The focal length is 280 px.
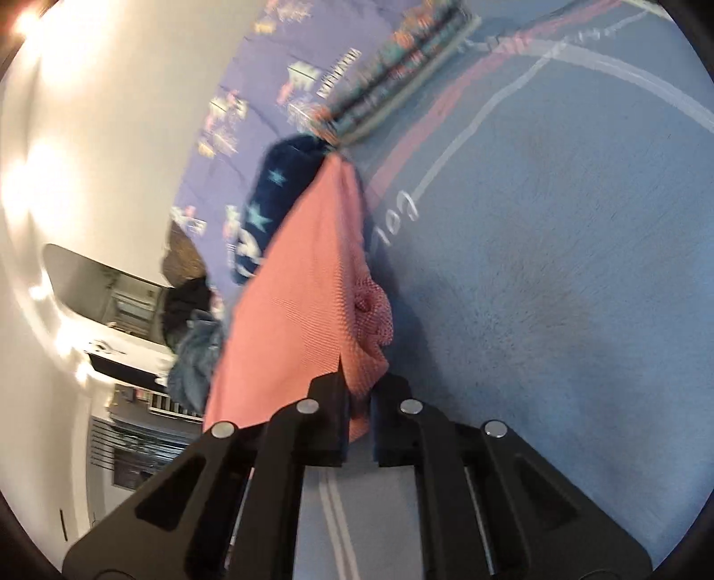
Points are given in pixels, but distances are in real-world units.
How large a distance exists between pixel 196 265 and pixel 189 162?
524 millimetres

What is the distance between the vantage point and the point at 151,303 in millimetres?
3201

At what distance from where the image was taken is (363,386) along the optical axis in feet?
0.302

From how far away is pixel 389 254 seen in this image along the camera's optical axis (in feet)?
0.565

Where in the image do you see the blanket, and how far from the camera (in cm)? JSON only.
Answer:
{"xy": [558, 268], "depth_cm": 8.6}

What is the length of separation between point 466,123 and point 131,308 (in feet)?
14.530

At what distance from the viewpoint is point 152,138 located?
95.4 cm

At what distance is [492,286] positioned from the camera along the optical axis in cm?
10.9

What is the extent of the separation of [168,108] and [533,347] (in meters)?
1.510

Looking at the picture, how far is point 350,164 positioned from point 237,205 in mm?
812

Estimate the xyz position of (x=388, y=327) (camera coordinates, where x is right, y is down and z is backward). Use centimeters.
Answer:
(1.5, 2.2, -13.2)

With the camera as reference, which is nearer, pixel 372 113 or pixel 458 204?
pixel 458 204

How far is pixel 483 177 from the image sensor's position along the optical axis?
0.128m

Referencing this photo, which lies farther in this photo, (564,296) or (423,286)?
(423,286)

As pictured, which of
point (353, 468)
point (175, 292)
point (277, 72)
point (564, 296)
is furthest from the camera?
point (175, 292)

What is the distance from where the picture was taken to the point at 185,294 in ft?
3.846

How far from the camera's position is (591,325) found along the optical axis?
69 millimetres

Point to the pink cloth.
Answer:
(304, 286)

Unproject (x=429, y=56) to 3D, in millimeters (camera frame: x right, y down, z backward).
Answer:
(70, -217, -191)
